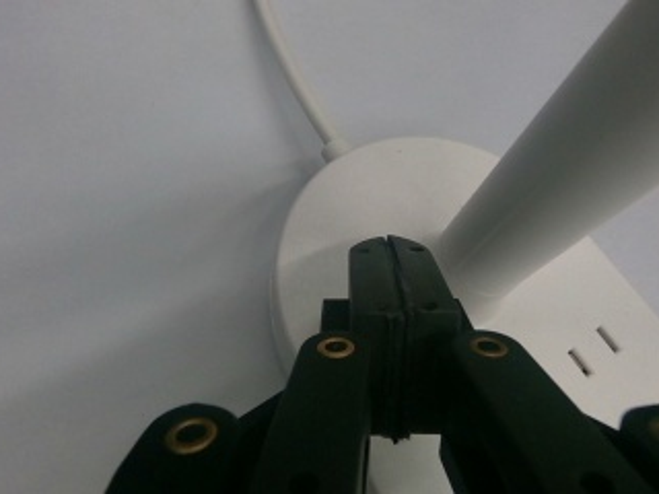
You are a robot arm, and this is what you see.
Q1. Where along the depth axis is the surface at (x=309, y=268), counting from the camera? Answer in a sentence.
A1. From where the picture was taken, the surface at (x=309, y=268) is about 118 millimetres away.

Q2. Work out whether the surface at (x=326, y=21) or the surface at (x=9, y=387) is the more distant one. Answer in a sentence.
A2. Of the surface at (x=326, y=21) and the surface at (x=9, y=387), the one sitting further away is the surface at (x=326, y=21).

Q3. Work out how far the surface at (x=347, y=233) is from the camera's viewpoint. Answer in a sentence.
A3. The range from the camera to the surface at (x=347, y=233) is 124 millimetres.

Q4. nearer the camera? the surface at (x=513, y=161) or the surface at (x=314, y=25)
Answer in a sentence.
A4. Depth-wise, of the surface at (x=513, y=161) and the surface at (x=314, y=25), the nearer is the surface at (x=513, y=161).

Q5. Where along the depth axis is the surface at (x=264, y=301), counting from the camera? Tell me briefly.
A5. The surface at (x=264, y=301) is at a depth of 143 millimetres.

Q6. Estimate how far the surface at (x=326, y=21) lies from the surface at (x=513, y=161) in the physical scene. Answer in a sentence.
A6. The estimated distance from the surface at (x=326, y=21) to the surface at (x=513, y=161) is 159 millimetres.

